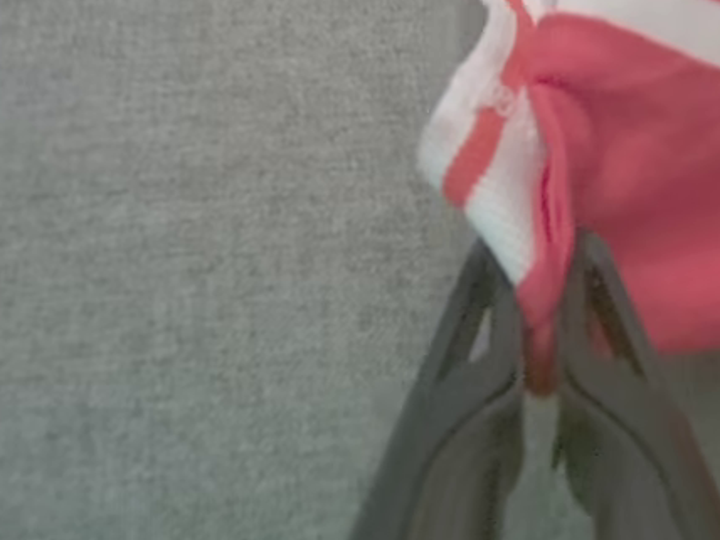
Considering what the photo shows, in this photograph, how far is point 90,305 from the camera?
0.127 m

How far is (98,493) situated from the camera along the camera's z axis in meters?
0.115

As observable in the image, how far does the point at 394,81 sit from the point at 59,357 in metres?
0.067

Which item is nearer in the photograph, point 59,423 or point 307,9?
point 59,423

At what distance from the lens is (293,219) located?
0.432ft

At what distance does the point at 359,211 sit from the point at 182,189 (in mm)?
27

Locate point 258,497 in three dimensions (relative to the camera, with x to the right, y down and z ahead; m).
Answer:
(-0.012, 0.029, 0.114)

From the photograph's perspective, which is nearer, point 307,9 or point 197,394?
point 197,394

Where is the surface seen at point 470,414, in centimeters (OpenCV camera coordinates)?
(1.0, 1.3, 7.4)

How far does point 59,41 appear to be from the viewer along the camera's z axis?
0.489 ft

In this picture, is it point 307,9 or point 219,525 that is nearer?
point 219,525

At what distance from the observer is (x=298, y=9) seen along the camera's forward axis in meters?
0.152

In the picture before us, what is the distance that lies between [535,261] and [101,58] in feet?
0.298

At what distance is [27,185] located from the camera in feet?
0.444

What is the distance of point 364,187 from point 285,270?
18 mm

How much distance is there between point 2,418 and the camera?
0.120 m

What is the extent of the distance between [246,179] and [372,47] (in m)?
0.034

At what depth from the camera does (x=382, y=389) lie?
4.71 inches

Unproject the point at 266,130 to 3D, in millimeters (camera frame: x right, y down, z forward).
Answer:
(-15, -23, 139)

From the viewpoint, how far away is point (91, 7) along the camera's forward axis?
15.3 centimetres

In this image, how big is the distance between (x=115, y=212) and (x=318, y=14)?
0.167 ft
